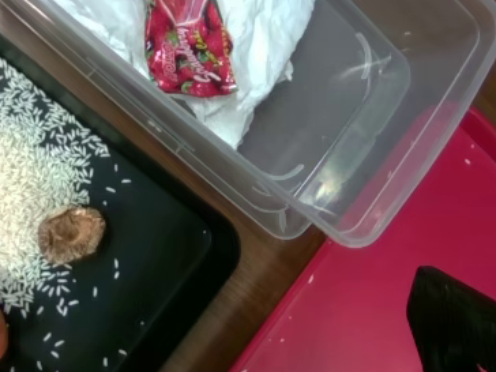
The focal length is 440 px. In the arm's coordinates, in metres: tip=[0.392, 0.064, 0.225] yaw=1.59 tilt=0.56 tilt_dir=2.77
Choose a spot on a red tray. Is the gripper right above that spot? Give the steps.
Red tray: pixel (484, 225)
Spot straight below the gripper: (122, 197)
Error right in the picture ≈ 0.321 m
Error up in the picture ≈ -0.029 m
Picture right, in the arm's axes = (cos(yaw), sin(yaw)) = (cos(1.59), sin(1.59)) = (-0.019, 1.000)
Picture up, in the arm's axes = (-sin(yaw), cos(yaw)) = (-1.000, -0.019)
Move = error right × picture right + error up × picture up = 0.321 × (-0.019, 1.000) + (-0.029) × (-1.000, -0.019) = (0.023, 0.322) m
Goal = tip + move = (0.392, 0.064) + (0.023, 0.322) = (0.415, 0.386) m
Length of the move = √(0.023² + 0.322²) = 0.323 m
Lined up (within 0.02 m)? 0.323 ≥ 0.02, so no
